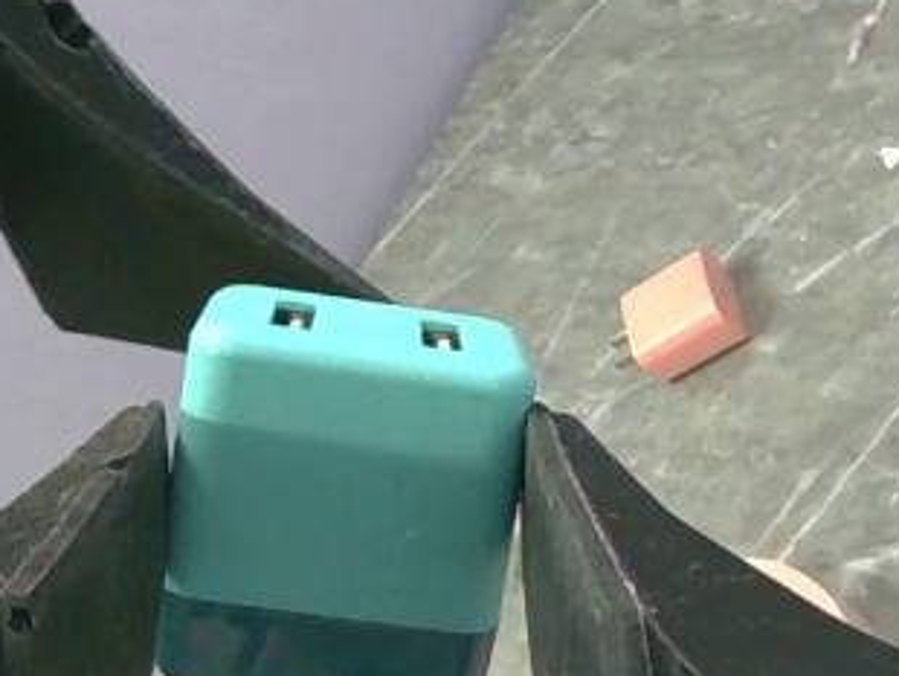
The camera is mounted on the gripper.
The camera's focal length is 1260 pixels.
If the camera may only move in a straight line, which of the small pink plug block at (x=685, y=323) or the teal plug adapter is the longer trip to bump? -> The small pink plug block
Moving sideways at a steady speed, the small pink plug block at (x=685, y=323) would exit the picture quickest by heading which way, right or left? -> Right
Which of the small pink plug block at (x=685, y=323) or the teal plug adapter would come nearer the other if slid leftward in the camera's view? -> The small pink plug block
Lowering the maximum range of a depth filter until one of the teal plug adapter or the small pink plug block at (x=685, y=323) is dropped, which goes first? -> The small pink plug block
